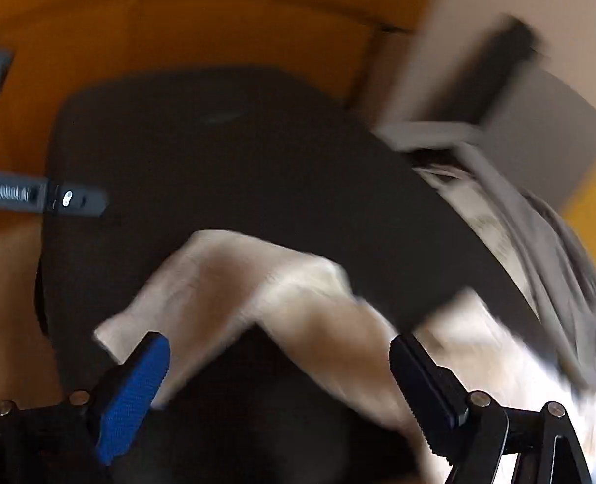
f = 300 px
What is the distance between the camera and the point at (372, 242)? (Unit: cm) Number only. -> 34.4
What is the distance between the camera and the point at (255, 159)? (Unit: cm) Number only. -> 39.0
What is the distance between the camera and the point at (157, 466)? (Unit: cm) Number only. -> 14.8
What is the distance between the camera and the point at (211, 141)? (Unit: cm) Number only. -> 39.4
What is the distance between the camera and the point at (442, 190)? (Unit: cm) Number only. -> 65.1
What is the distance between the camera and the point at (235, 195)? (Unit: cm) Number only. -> 33.5
